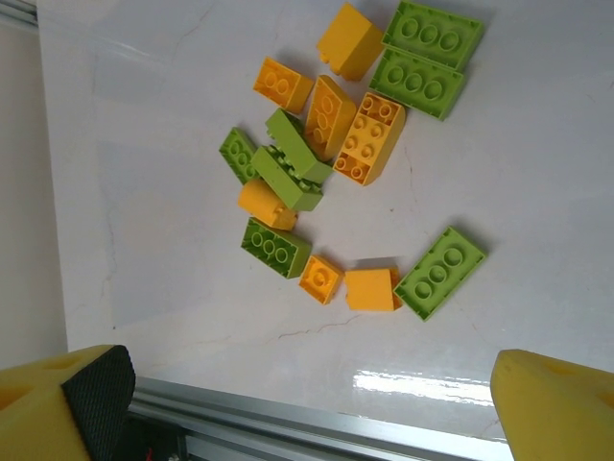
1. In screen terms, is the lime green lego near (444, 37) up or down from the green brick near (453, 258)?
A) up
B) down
A
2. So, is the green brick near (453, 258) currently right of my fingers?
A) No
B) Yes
B
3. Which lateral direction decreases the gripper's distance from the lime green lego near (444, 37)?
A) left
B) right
B
